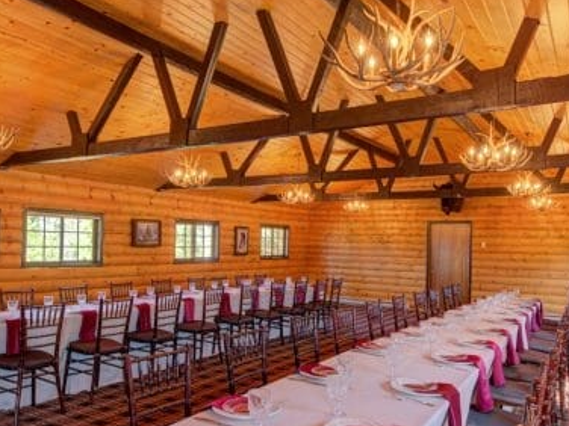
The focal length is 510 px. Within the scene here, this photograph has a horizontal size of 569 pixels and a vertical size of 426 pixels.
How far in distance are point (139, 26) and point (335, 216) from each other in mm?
9869

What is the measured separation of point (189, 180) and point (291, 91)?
318cm

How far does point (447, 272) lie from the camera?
41.7ft

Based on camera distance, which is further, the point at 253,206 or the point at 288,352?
the point at 253,206

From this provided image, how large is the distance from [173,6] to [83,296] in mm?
3608

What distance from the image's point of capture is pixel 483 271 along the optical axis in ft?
40.2

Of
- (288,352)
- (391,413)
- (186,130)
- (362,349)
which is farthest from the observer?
(288,352)

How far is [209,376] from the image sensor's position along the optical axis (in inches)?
226

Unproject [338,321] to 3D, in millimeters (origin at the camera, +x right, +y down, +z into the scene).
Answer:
(474, 969, 4518)

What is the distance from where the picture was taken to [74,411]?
4.54 m

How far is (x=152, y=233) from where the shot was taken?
9.56m

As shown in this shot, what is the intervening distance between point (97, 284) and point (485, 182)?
8.76 metres

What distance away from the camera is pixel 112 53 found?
536 cm

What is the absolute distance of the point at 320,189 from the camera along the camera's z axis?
1130cm

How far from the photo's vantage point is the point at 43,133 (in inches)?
260

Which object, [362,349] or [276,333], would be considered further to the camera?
[276,333]

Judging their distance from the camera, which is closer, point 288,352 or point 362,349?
point 362,349

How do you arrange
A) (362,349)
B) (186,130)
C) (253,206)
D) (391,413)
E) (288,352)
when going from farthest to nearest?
(253,206), (288,352), (186,130), (362,349), (391,413)

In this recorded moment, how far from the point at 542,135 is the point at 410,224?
19.3 feet

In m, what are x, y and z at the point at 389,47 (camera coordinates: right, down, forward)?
(0.55, -0.87, 2.74)

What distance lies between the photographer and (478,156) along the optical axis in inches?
225

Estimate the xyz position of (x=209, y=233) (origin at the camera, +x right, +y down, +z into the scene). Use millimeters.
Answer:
(-1667, 466, 11265)

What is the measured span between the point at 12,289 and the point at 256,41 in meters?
5.05
